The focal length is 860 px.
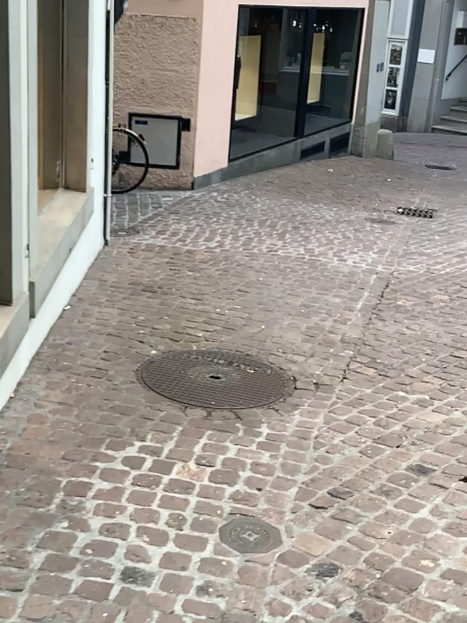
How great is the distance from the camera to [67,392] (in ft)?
12.0

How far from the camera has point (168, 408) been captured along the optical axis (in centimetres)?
359

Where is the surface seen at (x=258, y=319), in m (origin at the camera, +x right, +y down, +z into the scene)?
(0.14, 0.04, 4.82)

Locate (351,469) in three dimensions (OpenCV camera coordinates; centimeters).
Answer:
(43, 57, 316)

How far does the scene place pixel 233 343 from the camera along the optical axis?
442 cm

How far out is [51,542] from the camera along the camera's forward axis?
257 centimetres

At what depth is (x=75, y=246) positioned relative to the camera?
4.85 m

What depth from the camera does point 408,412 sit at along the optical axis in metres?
3.67

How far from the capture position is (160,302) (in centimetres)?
492

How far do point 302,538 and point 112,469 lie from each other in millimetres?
731

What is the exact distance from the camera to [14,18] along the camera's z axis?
322cm

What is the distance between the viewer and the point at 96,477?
297 cm

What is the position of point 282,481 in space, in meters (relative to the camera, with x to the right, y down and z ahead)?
(0.17, 0.59, 3.06)
